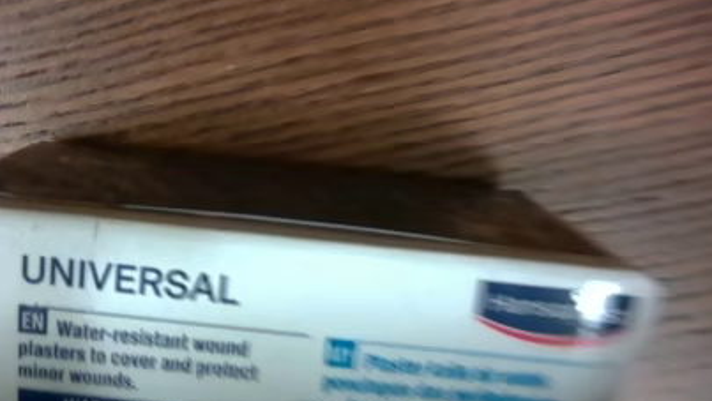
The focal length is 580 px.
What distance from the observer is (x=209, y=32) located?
0.087 m

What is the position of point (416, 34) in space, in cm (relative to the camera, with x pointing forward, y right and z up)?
(9.1, 0.9, 2.5)

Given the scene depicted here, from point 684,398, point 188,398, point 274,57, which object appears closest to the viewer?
point 188,398

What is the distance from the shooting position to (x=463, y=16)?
0.091 metres

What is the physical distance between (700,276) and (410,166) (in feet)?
0.182

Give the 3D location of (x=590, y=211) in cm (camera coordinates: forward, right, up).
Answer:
(10.2, 3.9, -0.2)

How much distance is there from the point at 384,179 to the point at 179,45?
3.8 centimetres

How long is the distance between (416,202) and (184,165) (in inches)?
1.30

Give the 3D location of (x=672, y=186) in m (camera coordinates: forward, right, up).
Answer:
(0.103, 0.052, 0.002)

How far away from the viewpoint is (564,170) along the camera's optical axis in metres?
0.100

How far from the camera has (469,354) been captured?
6.0 cm

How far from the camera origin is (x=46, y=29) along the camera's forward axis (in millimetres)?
84

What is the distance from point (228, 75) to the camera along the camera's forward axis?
8.9cm

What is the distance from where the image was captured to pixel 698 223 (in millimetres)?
105

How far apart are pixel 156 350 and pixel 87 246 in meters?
0.013

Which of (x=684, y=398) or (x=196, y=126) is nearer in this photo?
(x=196, y=126)

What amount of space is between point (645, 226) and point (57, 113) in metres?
0.100

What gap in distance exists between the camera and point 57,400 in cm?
5.7

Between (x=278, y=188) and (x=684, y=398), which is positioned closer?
(x=278, y=188)

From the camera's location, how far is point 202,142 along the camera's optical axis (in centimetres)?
9.1

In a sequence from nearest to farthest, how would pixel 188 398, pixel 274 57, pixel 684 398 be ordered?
pixel 188 398 < pixel 274 57 < pixel 684 398

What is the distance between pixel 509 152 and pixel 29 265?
0.242ft

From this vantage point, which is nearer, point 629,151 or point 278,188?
point 278,188
